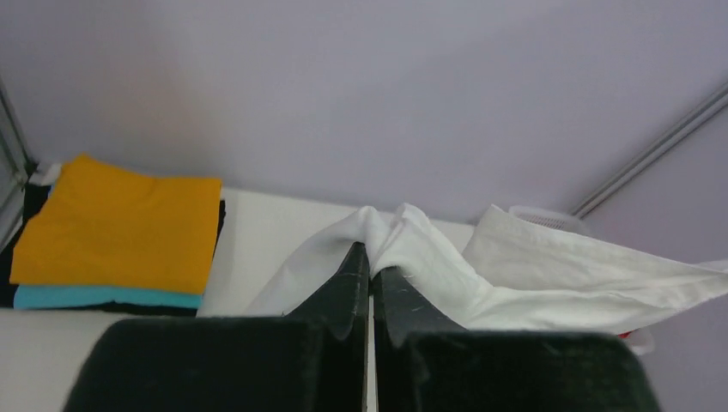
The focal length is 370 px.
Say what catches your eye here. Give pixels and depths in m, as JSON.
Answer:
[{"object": "folded orange t-shirt", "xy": [120, 227], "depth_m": 0.538}]

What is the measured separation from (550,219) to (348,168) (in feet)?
1.838

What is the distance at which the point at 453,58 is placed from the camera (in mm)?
604

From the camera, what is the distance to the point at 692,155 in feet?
2.543

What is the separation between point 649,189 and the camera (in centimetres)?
84.4

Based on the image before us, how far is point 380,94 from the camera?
2.097 ft

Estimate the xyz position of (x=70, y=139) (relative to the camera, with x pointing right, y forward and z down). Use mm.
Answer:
(-514, 630, -114)

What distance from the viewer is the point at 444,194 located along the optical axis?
87.1cm

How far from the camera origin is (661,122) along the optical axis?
30.67 inches

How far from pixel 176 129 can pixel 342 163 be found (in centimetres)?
30.5

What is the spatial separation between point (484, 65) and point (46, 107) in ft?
2.330

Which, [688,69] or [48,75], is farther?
[688,69]

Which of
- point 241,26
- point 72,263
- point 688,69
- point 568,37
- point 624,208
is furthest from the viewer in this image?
point 624,208

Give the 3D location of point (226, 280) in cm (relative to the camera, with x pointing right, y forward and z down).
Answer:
(-24.1, 61.8, 12.4)

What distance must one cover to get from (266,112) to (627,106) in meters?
0.700

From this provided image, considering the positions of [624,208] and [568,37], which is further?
[624,208]

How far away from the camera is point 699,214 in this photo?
2.456ft

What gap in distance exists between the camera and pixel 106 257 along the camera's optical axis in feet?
1.615
